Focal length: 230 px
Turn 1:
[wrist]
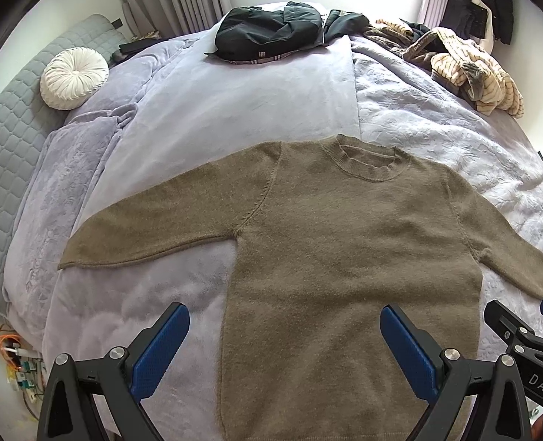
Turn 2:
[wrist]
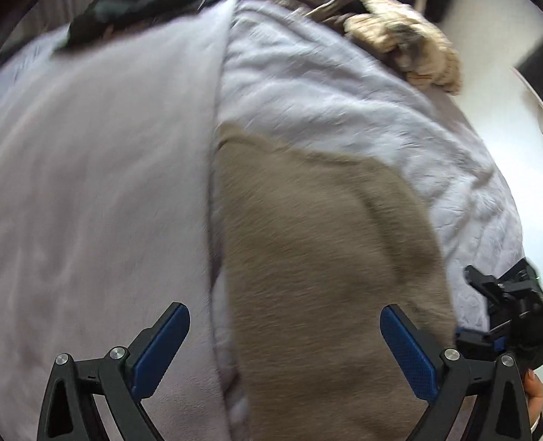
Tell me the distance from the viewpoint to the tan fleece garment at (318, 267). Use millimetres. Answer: 157
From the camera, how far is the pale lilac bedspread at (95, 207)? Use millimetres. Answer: 163
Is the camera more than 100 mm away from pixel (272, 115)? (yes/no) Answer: yes
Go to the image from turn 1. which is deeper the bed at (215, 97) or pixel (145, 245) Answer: bed at (215, 97)
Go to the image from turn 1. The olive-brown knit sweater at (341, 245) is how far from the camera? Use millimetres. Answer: 309
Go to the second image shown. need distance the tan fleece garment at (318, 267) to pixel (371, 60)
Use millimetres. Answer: 486
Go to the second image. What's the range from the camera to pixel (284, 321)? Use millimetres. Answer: 140
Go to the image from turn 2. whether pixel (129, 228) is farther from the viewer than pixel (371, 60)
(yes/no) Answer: no
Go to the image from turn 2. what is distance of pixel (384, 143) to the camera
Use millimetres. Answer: 267
